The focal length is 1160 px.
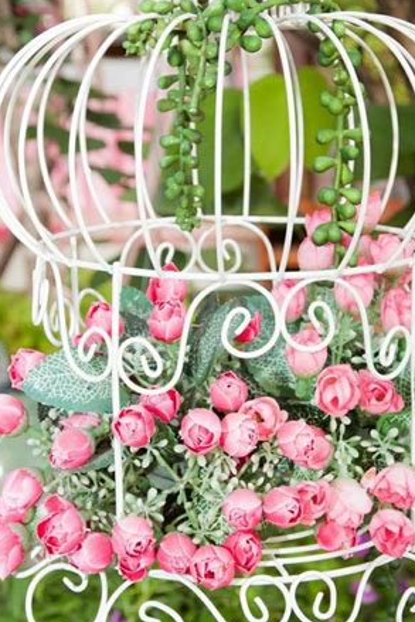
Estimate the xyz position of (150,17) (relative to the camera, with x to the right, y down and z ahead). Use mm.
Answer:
(-33, -169, 663)

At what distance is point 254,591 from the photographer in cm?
120

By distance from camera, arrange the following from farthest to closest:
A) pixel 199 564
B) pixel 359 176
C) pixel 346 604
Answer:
pixel 346 604 > pixel 359 176 > pixel 199 564

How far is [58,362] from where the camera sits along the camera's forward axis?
0.69 meters

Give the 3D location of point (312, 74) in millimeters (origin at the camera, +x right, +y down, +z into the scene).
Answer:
(100, -225, 1094)

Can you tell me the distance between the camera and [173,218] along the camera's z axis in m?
0.79

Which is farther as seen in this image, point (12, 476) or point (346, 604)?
point (346, 604)

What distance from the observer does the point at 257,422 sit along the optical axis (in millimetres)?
663

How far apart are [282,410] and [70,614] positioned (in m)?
0.79

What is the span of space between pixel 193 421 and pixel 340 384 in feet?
0.28

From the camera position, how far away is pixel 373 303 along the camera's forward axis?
779 millimetres

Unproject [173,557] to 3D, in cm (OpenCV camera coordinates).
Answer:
(-2, 14, 66)

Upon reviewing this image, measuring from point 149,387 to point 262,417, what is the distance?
0.07 m

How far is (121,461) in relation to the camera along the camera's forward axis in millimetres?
676

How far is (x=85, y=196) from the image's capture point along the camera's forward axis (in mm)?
4376

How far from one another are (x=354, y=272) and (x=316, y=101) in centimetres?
45

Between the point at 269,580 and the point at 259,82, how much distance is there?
20.4 inches

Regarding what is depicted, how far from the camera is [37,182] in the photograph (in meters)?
2.35

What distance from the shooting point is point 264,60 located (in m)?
2.19

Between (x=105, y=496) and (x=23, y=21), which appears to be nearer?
(x=105, y=496)

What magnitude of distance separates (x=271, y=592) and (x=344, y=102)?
0.79 metres

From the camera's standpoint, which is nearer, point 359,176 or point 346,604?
point 359,176

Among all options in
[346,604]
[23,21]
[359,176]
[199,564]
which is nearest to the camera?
[199,564]
